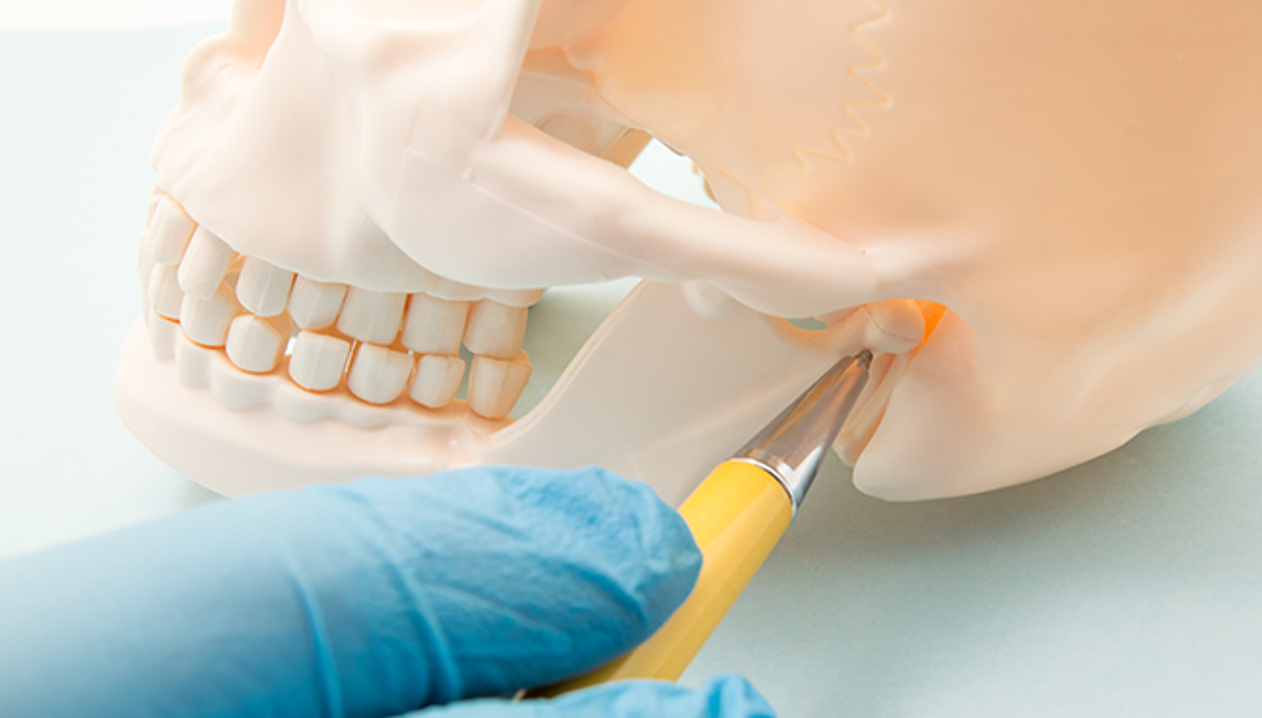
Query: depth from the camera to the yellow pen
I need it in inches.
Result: Roughly 8.9 in.
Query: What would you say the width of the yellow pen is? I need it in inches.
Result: Somewhere near 0.5 in.
